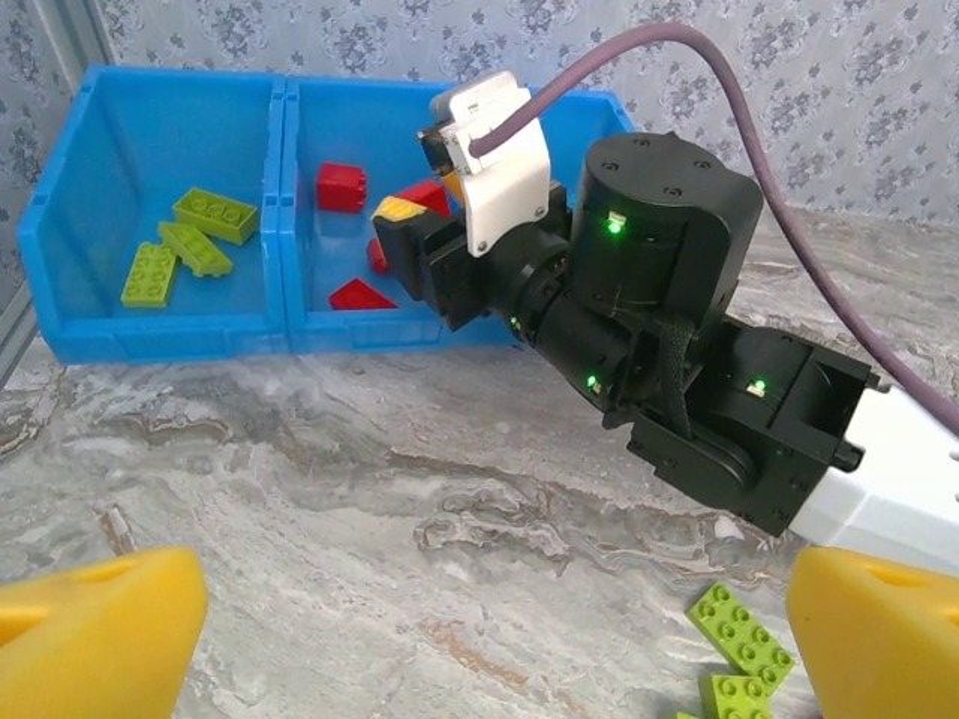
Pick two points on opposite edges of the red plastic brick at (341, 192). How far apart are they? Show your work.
Actual span: about 4.3 cm
Endpoints: (341, 165), (341, 211)
Span in pixels = 211 - 165 = 46 px
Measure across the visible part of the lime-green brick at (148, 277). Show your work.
Actual span: about 3.4 cm
Endpoints: (129, 272), (171, 283)
Span in pixels = sqrt((171 - 129)^2 + (283 - 272)^2) = 43 px
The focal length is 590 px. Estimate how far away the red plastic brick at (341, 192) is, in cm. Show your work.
Depth = focal length * actual span / span in pixels = 590 * 4.3 / 46 = 55.2 cm
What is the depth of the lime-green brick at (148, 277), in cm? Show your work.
Depth = focal length * actual span / span in pixels = 590 * 3.4 / 43 = 46.7 cm
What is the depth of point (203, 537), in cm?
36.8
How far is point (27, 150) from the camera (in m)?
0.514
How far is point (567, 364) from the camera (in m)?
0.288
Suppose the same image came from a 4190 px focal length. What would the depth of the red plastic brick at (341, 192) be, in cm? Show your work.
Depth = focal length * actual span / span in pixels = 4190 * 4.3 / 46 = 391.7 cm
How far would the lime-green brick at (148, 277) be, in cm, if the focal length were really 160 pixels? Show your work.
Depth = focal length * actual span / span in pixels = 160 * 3.4 / 43 = 12.7 cm
